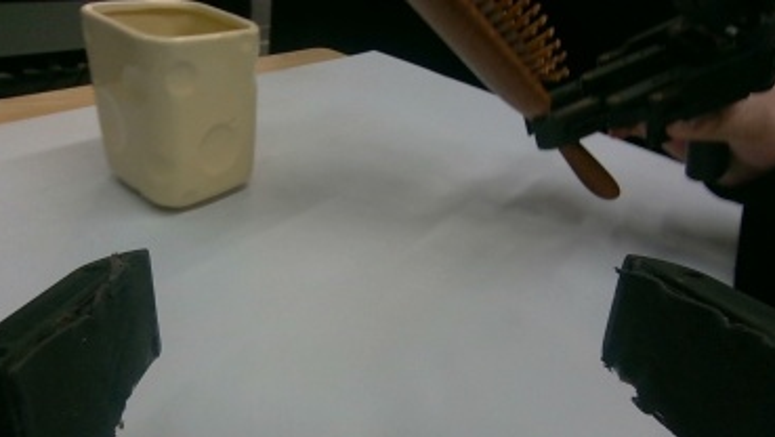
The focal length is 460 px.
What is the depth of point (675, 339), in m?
0.073
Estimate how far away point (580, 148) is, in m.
0.315
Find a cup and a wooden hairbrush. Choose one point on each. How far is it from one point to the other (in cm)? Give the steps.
Cup: pixel (173, 49), depth: about 23.7 cm
Wooden hairbrush: pixel (496, 32), depth: about 25.3 cm
Difference in the image plane: about 17.6 cm
Depth difference = 25.3 - 23.7 = 1.6 cm
Total distance = sqrt(difference in the image plane^2 + depth difference^2) = sqrt(17.6^2 + 1.6^2) = 17.7 cm
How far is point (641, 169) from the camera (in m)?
0.486
